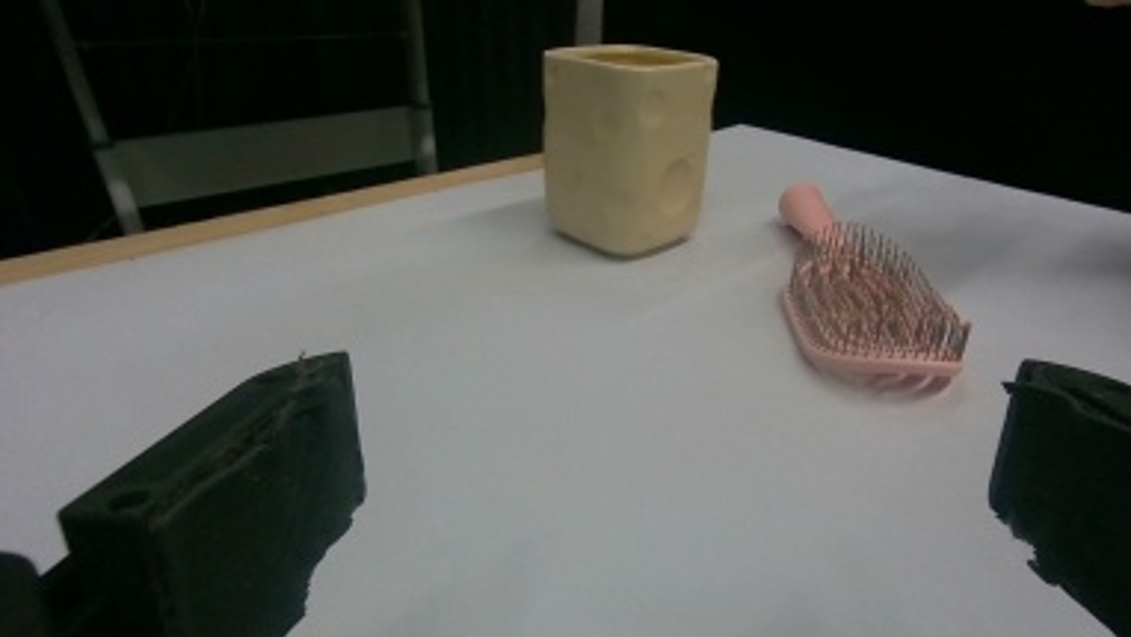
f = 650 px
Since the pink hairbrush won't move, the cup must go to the right in the image to meet it.
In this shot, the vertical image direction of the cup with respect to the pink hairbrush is up.
